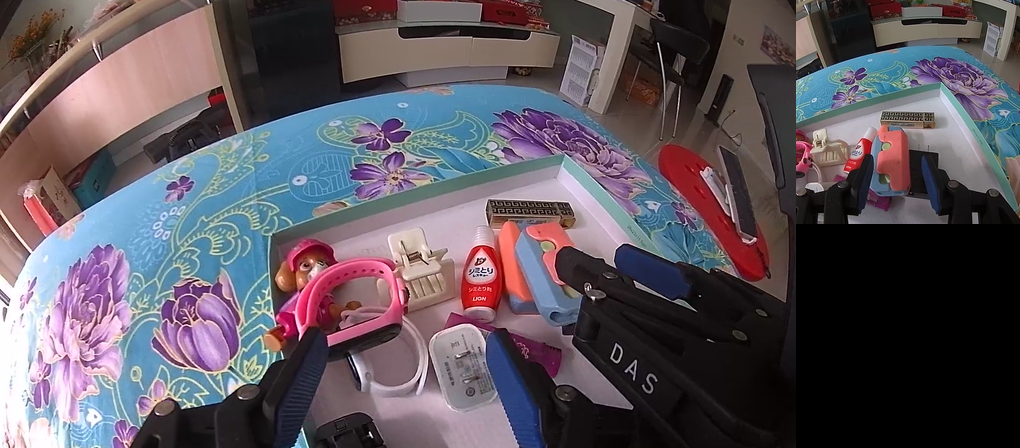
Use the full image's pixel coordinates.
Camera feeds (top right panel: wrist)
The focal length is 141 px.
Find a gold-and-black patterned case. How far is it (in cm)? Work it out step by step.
Position in the image: (907, 118)
Edges: (880, 119), (934, 120)
Span in the image = √((934 - 880)² + (120 - 119)²) = 54 px
Physical span ≈ 8.1 cm
Depth = focal length × physical span / span in the image = 141 × 8.1 / 54 = 21.1 cm
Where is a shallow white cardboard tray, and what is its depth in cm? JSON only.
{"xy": [957, 111], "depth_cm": 20.6}
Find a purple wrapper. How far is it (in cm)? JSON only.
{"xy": [880, 201], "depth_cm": 14.0}
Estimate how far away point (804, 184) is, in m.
0.152
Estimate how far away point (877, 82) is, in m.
0.294
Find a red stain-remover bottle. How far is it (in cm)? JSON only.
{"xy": [857, 154], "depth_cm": 17.1}
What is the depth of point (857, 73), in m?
0.322
